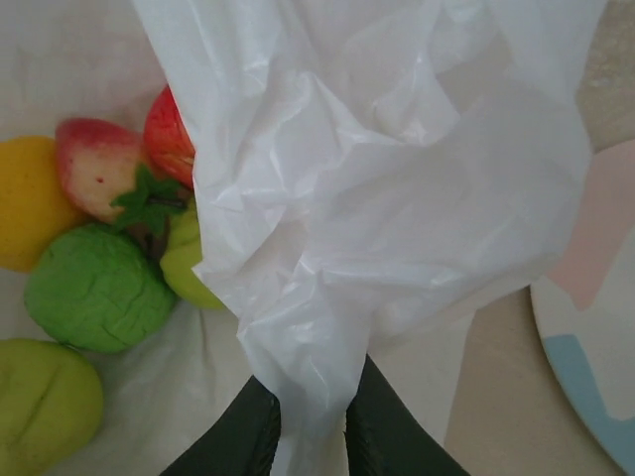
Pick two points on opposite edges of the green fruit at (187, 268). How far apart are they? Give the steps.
Actual size ≈ 5.1 cm
Edges: (173, 216), (197, 306)
Apparent size = √((197 − 173)² + (306 − 216)²) = 93 px
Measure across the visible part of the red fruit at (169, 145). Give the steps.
Actual size ≈ 4.2 cm
Edges: (152, 104), (185, 185)
Apparent size = √((185 − 152)² + (185 − 104)²) = 87 px
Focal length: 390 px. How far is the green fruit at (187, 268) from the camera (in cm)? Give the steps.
Distance from the camera = focal length × actual size ÷ apparent size = 390 × 5.1 ÷ 93 = 21.4 cm
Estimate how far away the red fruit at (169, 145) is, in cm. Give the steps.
Distance from the camera = focal length × actual size ÷ apparent size = 390 × 4.2 ÷ 87 = 18.8 cm
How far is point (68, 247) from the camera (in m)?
0.195
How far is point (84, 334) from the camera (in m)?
0.191
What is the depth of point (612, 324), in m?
0.225
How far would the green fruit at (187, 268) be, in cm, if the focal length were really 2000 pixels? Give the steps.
Distance from the camera = focal length × actual size ÷ apparent size = 2000 × 5.1 ÷ 93 = 109.7 cm
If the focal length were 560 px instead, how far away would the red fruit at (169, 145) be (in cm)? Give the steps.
Distance from the camera = focal length × actual size ÷ apparent size = 560 × 4.2 ÷ 87 = 27.0 cm
